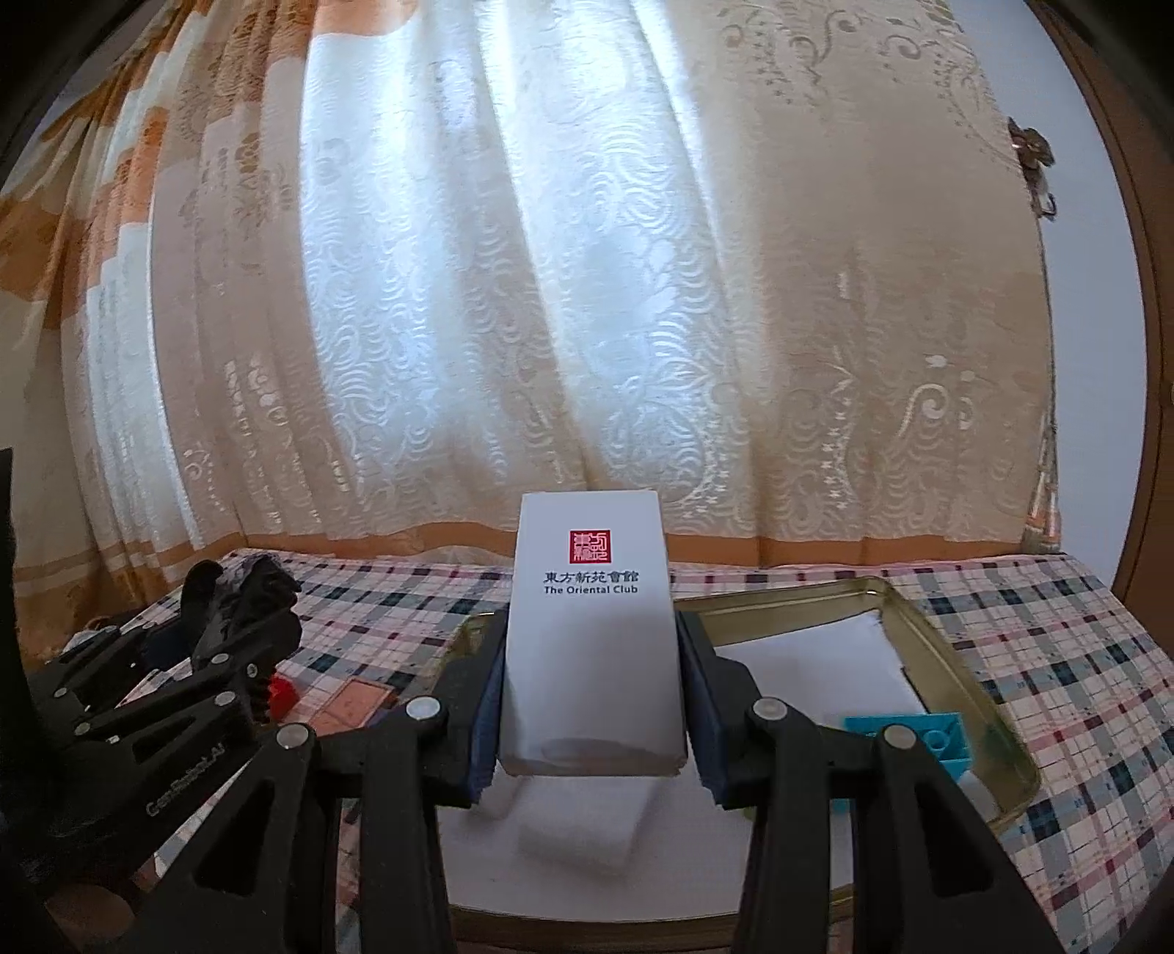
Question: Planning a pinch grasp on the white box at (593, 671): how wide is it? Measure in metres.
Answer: Roughly 0.040 m.

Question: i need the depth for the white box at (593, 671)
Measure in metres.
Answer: Roughly 0.097 m.

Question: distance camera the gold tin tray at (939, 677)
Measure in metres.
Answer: Roughly 0.187 m.

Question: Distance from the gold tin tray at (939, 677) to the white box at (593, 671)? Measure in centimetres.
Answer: Roughly 22.6 cm.

